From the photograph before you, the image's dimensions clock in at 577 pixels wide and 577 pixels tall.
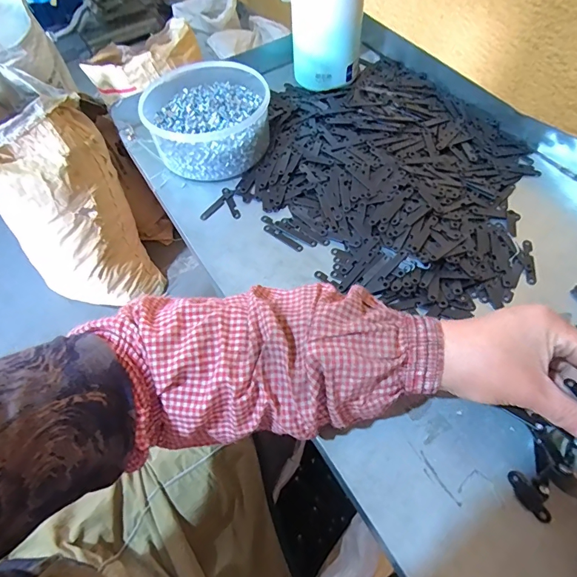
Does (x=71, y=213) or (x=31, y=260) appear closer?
(x=71, y=213)

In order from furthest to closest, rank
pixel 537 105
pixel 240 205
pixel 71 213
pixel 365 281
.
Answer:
pixel 537 105 > pixel 71 213 > pixel 240 205 > pixel 365 281

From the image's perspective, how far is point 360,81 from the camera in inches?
22.10

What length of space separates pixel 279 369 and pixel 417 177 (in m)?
0.28

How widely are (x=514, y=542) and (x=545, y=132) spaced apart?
0.44 meters

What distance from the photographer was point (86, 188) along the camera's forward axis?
1.09 metres

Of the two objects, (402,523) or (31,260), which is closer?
(402,523)

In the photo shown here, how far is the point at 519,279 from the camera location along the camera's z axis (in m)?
0.38

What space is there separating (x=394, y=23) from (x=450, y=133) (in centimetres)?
135.8

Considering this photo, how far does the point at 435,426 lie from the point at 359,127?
0.36 m

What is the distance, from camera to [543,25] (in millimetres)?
1090

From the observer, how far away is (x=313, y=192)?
0.45 m

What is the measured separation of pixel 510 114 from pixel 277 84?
31.4 centimetres

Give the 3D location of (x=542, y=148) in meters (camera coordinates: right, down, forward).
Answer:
(0.297, -0.163, 0.468)

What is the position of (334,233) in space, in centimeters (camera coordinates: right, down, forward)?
(4.8, -5.8, 42.2)

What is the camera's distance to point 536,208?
0.43 metres

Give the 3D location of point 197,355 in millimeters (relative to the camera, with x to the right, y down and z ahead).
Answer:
(-62, 46, 273)

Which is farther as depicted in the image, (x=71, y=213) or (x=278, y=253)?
(x=71, y=213)

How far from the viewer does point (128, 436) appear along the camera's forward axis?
25.7 centimetres

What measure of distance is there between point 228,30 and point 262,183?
1954mm

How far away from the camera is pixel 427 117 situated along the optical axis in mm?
499

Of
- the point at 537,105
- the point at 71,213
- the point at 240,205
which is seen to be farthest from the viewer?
the point at 537,105

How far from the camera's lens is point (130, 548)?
41.9 cm
